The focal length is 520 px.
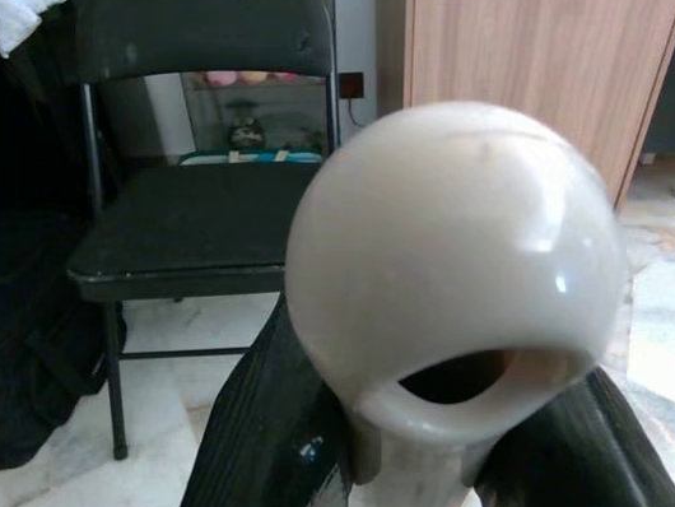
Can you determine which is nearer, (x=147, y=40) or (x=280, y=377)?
(x=280, y=377)

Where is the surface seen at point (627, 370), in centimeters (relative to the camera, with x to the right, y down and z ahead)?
(58.8, 23.7, 101.7)

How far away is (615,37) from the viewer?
100.0 cm

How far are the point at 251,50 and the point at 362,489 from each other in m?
0.86

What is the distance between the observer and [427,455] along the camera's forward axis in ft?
0.21

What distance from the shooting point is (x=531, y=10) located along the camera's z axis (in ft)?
3.17

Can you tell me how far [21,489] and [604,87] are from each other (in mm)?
1331

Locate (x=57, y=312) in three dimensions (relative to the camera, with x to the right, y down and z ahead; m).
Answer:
(-0.501, 0.106, 0.959)

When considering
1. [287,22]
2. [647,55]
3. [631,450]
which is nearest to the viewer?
[631,450]

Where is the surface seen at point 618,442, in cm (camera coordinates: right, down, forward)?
(3.3, 2.2, 5.9)

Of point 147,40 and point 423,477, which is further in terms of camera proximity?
point 147,40

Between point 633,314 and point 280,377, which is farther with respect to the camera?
point 633,314

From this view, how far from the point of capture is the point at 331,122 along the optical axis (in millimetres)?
863

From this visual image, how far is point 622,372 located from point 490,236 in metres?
1.14

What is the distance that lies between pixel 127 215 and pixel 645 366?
1.02 m

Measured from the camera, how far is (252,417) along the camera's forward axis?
61 millimetres

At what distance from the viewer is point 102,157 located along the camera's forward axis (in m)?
0.89

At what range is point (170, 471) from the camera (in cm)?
90.1

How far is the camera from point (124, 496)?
873 millimetres

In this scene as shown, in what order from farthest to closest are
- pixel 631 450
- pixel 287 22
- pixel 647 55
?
pixel 647 55 → pixel 287 22 → pixel 631 450

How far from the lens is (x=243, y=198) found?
0.86 m

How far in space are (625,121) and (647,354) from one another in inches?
20.05

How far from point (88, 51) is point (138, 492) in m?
0.72
